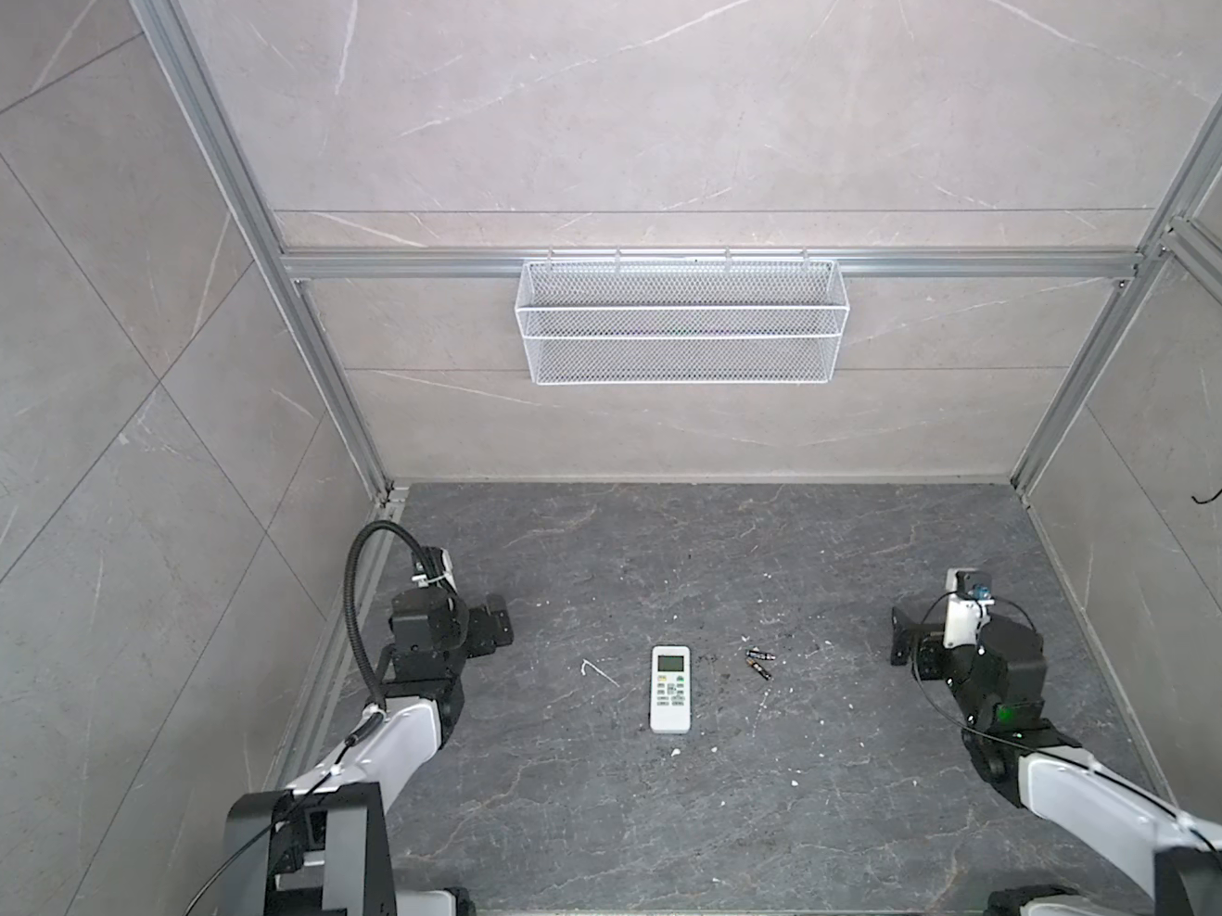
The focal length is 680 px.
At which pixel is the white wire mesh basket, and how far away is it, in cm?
(624, 334), 89.6 cm
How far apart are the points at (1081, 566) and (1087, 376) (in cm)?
30.5
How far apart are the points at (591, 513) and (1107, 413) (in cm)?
84.6
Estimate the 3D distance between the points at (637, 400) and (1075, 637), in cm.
78.7
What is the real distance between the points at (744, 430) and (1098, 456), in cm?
56.1
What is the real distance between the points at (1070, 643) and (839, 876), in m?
0.521
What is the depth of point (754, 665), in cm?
98.8
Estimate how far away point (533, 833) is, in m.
0.845
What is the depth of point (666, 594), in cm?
107.7
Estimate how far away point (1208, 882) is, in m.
0.432
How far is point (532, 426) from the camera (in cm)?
116.3
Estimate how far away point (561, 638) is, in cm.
102.4
